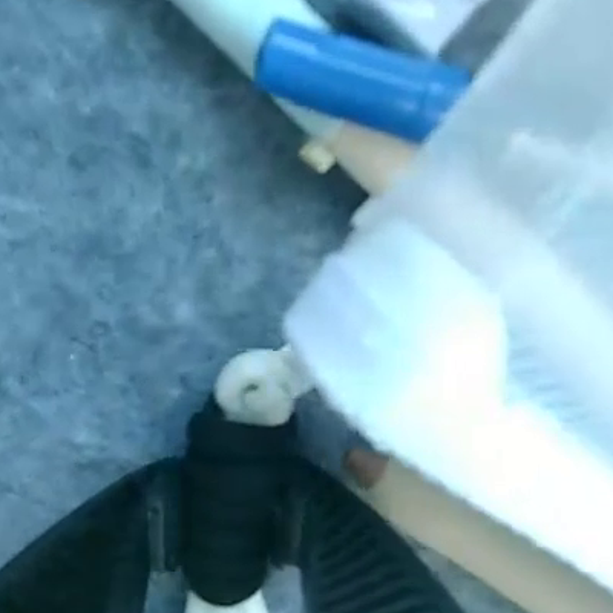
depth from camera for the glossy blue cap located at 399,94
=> roughly 8.3 cm
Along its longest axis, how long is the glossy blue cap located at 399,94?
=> roughly 2.4 cm
